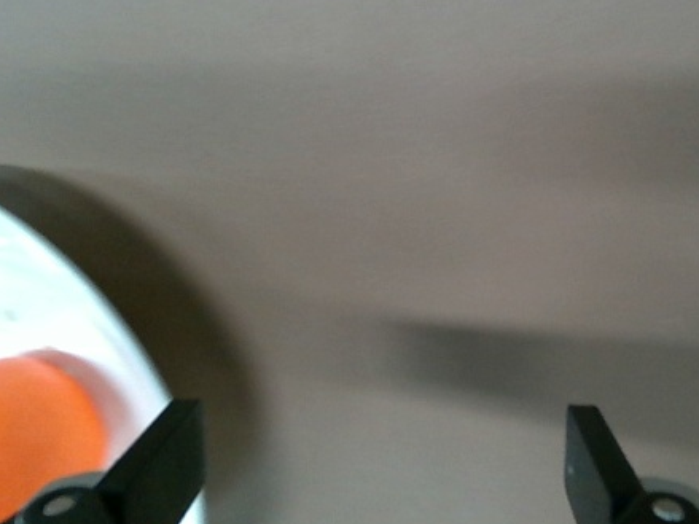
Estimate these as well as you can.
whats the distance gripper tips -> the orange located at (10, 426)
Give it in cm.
15.5cm.
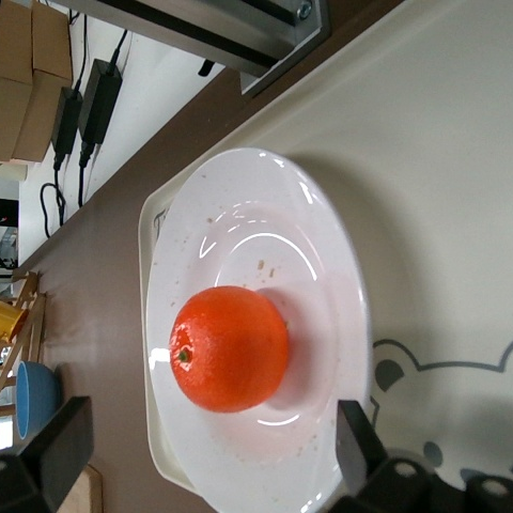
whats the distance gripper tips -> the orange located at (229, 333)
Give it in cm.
5.6cm.
